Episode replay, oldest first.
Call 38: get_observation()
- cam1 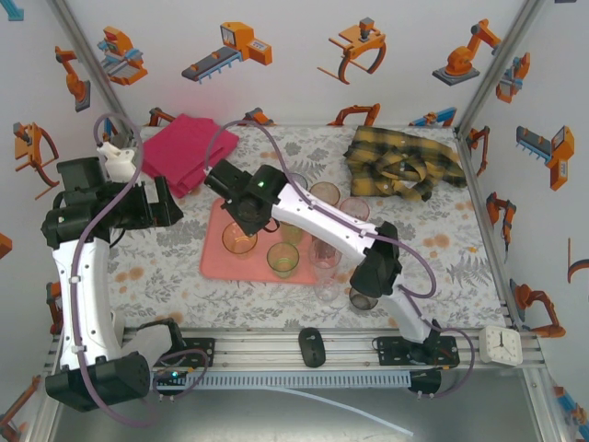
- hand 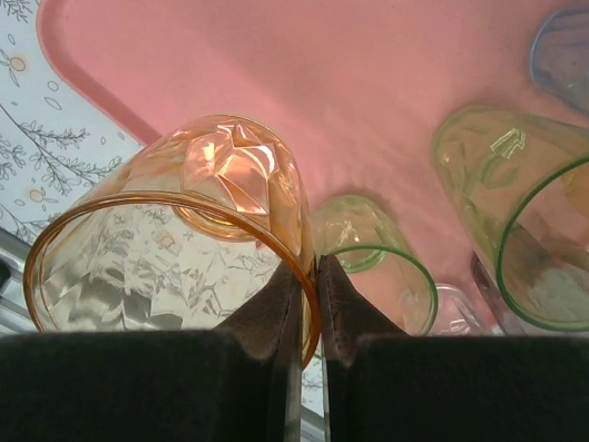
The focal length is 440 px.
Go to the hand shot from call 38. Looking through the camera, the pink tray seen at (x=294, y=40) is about 26.3 centimetres away.
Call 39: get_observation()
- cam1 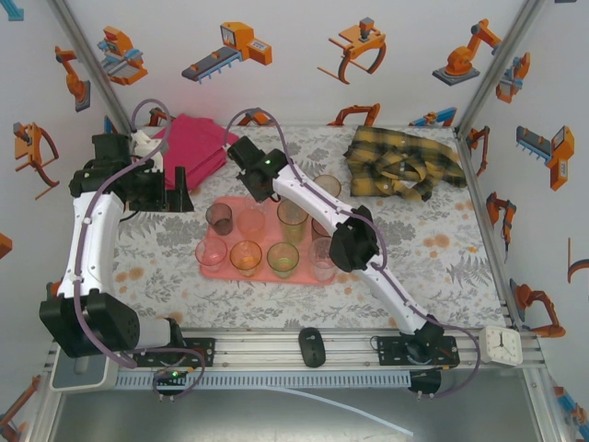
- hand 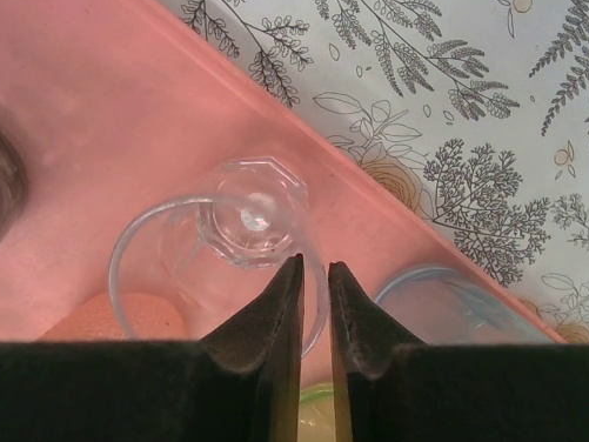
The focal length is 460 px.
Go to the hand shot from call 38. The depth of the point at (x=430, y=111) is 28.1 centimetres.
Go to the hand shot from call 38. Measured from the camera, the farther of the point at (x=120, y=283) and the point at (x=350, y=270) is the point at (x=350, y=270).
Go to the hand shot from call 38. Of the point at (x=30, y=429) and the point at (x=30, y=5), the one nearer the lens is the point at (x=30, y=429).
